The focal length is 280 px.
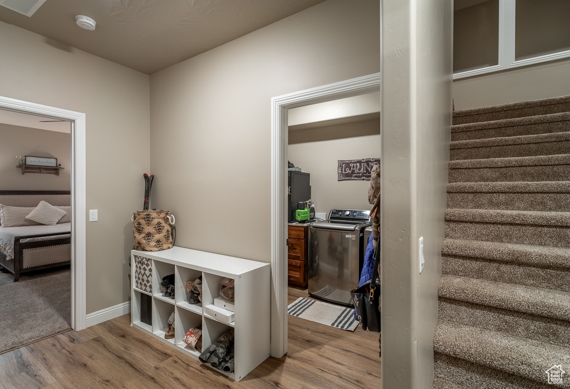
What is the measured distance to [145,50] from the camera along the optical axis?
8.79 ft

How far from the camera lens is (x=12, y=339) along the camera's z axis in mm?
2453

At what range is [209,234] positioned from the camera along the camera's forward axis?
273 centimetres

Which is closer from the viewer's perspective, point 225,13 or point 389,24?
point 389,24

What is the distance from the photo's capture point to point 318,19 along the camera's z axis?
2.06 meters

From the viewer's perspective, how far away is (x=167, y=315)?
266cm

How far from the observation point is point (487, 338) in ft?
4.04

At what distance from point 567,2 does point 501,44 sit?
54 centimetres

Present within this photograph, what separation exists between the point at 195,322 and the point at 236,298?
82cm

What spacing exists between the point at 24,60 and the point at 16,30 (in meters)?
0.24

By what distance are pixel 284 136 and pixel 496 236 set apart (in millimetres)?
1597

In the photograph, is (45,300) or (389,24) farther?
(45,300)

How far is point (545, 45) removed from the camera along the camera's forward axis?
2574 millimetres

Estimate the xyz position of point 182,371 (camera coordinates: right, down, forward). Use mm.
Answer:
(-760, 1317, 2049)

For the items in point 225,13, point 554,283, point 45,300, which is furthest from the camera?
point 45,300

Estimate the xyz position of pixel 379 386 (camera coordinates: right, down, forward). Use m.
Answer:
(0.65, 1.31, 1.88)

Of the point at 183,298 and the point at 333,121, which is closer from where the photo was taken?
the point at 183,298

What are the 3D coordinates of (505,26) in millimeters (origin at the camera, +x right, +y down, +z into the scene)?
(2132, -1624, 2660)

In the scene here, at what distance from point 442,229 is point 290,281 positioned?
2.68m

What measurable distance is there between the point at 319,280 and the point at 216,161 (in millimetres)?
1992

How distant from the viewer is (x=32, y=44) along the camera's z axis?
7.80 feet

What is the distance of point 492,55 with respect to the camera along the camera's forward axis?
2775 millimetres

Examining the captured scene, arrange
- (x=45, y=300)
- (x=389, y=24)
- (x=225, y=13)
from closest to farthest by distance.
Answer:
1. (x=389, y=24)
2. (x=225, y=13)
3. (x=45, y=300)
